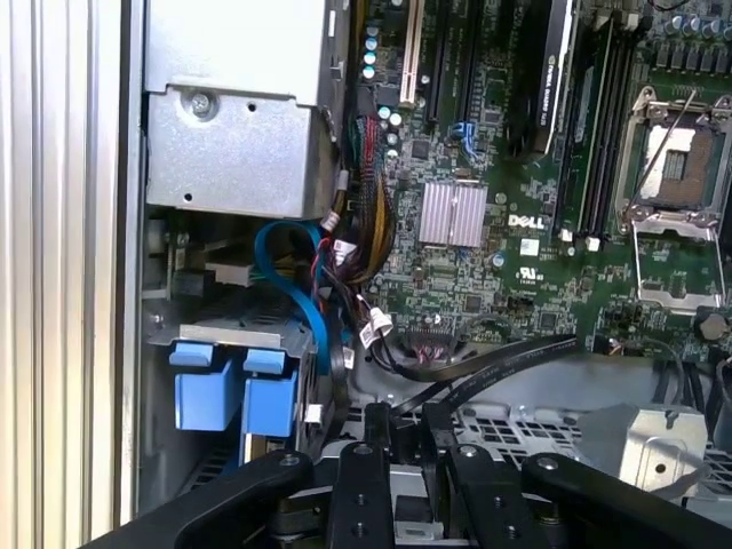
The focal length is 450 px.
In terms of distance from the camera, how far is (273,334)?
20.8 centimetres

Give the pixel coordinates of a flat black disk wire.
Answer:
(516, 356)

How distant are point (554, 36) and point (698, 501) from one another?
0.28 m

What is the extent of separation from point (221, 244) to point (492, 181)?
0.19 m

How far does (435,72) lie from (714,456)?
0.34 metres

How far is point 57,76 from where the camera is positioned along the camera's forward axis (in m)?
0.33

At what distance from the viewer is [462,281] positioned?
0.33m

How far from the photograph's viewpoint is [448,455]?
0.12m

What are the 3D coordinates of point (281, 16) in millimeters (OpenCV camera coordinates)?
(-32, -98, 167)

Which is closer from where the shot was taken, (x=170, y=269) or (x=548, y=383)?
(x=170, y=269)

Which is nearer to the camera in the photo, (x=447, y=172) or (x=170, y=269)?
(x=170, y=269)

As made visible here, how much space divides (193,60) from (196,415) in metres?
0.15

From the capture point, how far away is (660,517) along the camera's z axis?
3.45 inches

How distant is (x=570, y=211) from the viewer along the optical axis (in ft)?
1.00

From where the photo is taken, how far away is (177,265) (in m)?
0.21

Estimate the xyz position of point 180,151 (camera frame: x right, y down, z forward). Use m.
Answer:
(-0.072, -0.050, 0.174)

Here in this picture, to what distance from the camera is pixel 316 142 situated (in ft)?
0.61
